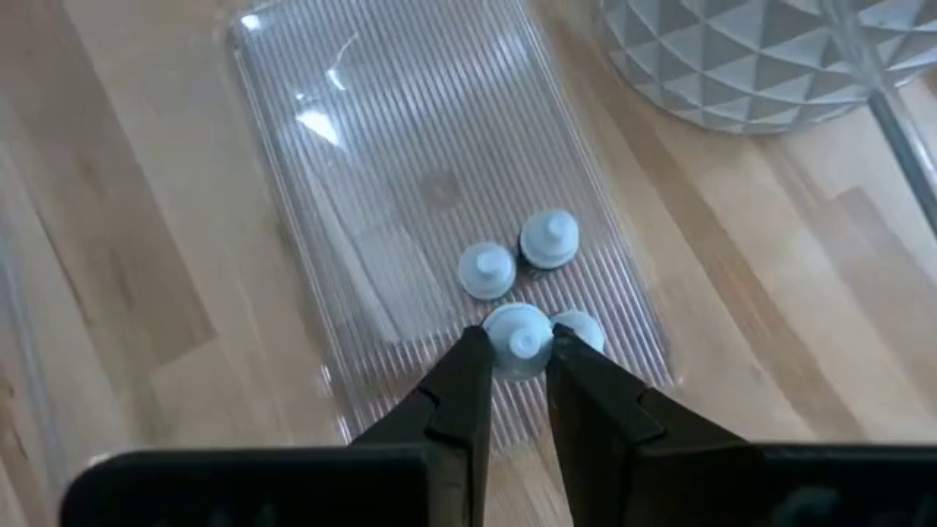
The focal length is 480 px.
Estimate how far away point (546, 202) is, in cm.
18.5
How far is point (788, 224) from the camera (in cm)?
18.3
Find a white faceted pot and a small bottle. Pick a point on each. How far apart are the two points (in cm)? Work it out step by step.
White faceted pot: pixel (734, 60), depth ≈ 14.1 cm
Small bottle: pixel (548, 240), depth ≈ 16.7 cm
Gap in the image plane ≈ 7.4 cm
Depth gap = 16.7 - 14.1 = 2.6 cm
Distance = √(gap in the image plane² + depth gap²) = √(7.4² + 2.6²) = 7.8 cm
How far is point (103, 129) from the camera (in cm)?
19.2
